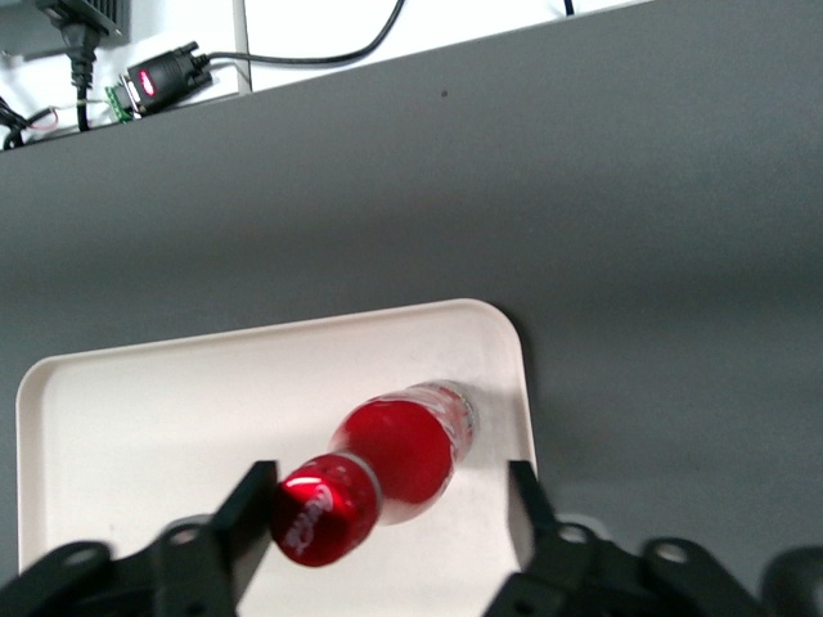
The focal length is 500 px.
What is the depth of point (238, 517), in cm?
11.7
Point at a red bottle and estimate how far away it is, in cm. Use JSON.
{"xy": [399, 446], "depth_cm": 17.5}
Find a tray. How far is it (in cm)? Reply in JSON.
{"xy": [138, 436], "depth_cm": 35.2}
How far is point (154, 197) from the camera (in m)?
0.365
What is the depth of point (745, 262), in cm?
28.4
